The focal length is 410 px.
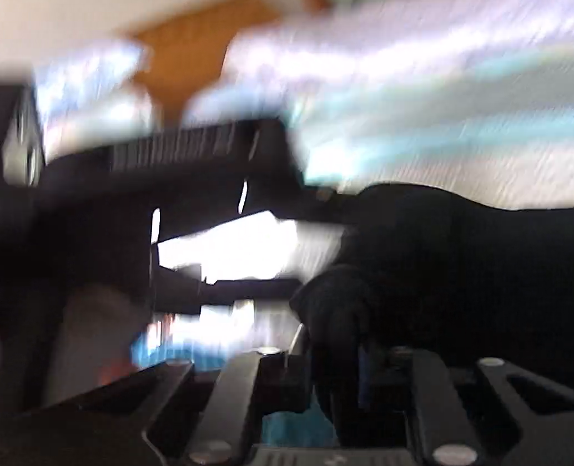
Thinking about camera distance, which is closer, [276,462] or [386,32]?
[276,462]

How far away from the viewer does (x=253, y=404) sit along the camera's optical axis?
73 mm

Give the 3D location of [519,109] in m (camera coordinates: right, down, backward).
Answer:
(0.330, -0.181, -0.513)

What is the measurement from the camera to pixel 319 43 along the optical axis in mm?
1079

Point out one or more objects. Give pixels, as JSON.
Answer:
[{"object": "black pants", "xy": [507, 278]}]

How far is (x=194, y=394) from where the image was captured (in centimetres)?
8.4

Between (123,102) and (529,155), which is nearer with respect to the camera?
(529,155)

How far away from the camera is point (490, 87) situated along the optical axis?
24.96 inches

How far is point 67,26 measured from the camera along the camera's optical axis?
3.493ft

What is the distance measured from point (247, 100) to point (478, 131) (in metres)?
0.773

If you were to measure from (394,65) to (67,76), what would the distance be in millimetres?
750

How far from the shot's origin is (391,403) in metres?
0.088

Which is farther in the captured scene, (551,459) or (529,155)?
(529,155)

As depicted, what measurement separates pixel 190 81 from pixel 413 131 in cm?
88.2

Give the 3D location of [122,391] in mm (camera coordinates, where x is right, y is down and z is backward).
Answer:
(-34, 32, -76)

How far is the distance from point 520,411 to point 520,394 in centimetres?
1.3

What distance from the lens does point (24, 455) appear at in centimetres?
5.0

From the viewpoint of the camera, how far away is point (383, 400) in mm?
88
